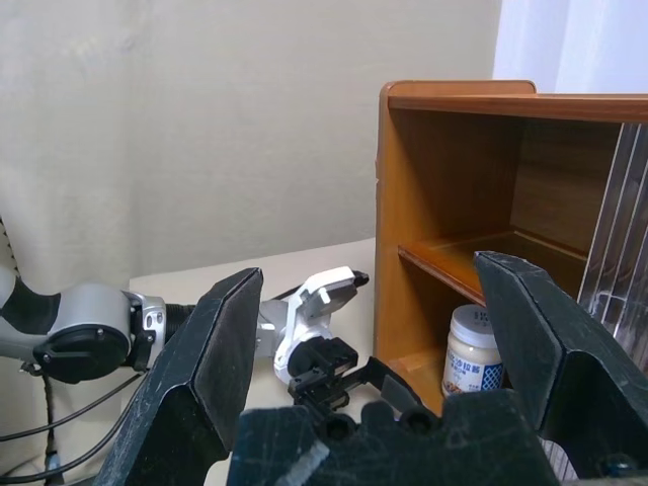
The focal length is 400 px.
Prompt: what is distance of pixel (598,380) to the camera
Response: That's 63 mm.

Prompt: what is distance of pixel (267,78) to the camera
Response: That's 727 mm.

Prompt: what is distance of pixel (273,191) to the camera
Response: That's 809 mm.

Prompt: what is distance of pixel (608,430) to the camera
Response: That's 62 mm.

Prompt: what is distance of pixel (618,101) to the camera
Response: That's 205 mm.

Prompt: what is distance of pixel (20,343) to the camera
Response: That's 299 mm.

